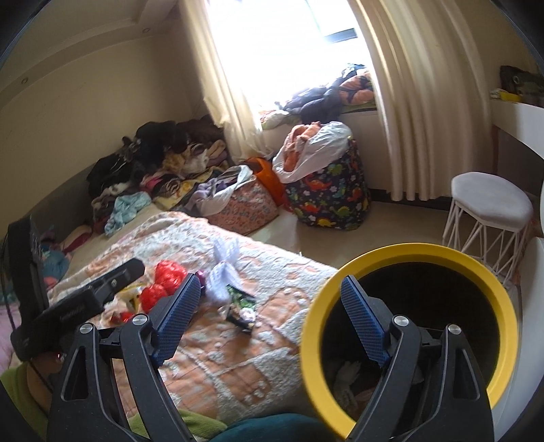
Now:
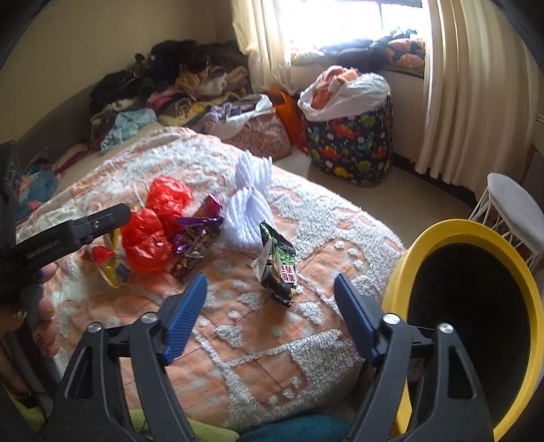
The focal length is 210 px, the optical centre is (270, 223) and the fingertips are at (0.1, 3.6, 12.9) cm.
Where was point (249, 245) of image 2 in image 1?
[225, 301]
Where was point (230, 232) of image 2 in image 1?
[210, 293]
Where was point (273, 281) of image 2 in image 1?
[234, 319]
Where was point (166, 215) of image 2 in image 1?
[170, 287]
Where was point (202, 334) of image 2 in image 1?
[199, 358]
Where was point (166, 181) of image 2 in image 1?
[167, 264]
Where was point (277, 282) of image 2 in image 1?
[237, 319]
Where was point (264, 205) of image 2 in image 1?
[233, 273]
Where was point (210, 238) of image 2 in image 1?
[200, 299]
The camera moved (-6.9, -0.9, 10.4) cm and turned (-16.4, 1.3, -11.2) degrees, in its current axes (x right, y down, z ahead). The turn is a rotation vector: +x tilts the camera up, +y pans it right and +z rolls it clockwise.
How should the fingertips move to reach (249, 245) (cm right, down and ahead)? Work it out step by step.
Match in image 1: (225, 301)
Lens distortion: too large to triangulate
Depth ~ 21.3 cm
Right of the camera = (x - centre x) * depth / focal length = (249 - 270) * 21.3 / 210 = -2.1 cm
Down from the camera = (y - centre y) * depth / focal length = (245 - 223) * 21.3 / 210 = 2.2 cm
Offset = (right, down, depth) - fingertips = (-2.1, 2.2, 21.3) - (0.1, 3.6, 12.9) = (-2.2, -1.4, 8.4) cm
Is that point where the fingertips would close? no
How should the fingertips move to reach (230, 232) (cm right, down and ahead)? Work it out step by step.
Match in image 1: (210, 293)
Lens distortion: too large to triangulate
Depth ~ 20.4 cm
Right of the camera = (x - centre x) * depth / focal length = (230 - 270) * 20.4 / 210 = -3.9 cm
Down from the camera = (y - centre y) * depth / focal length = (232 - 223) * 20.4 / 210 = 0.9 cm
Offset = (right, down, depth) - fingertips = (-3.9, 0.9, 20.4) - (0.1, 3.6, 12.9) = (-4.0, -2.7, 7.5) cm
Is that point where the fingertips would close? no
